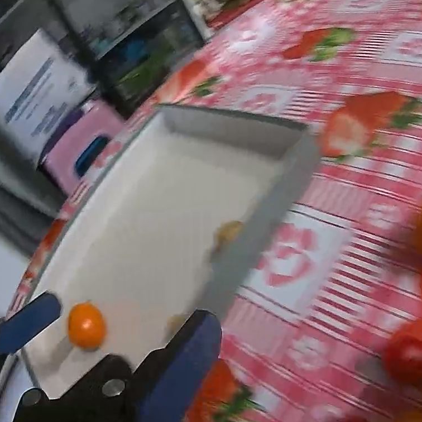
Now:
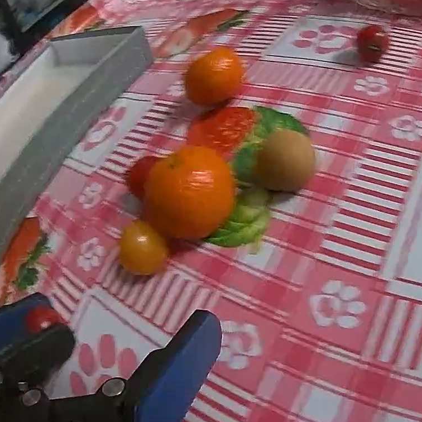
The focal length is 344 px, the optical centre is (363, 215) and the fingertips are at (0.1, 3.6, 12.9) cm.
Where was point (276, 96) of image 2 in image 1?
out of view
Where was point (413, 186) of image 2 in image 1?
out of view
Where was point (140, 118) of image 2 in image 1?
[344, 254]
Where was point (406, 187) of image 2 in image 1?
out of view
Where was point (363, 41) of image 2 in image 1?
out of view
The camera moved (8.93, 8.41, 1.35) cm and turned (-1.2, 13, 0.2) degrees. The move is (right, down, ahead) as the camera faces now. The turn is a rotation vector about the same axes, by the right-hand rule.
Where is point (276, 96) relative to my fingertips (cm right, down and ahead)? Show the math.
In image 1: out of view, so can't triangulate
Depth ≈ 18.6 cm
Right of the camera ≈ -5.0 cm
Down from the camera ≈ -6.9 cm
Offset = (right, down, depth) − fingertips = (-5.0, -6.9, 18.6) − (0.1, 3.6, 12.9) = (-5.1, -10.5, 5.7) cm
Is that point where the fingertips would close? no
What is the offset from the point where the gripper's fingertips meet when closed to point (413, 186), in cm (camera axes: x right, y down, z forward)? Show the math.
In image 1: out of view, so can't triangulate
Depth ≈ 14.9 cm
Right of the camera = (x − centre x) × depth / focal length = (413 − 363) × 14.9 / 344 = 2.2 cm
Down from the camera = (y − centre y) × depth / focal length = (186 − 215) × 14.9 / 344 = -1.3 cm
Offset = (right, down, depth) − fingertips = (2.2, -1.3, 14.9) − (0.1, 3.6, 12.9) = (2.1, -4.9, 2.0) cm
Is that point where the fingertips would close? no
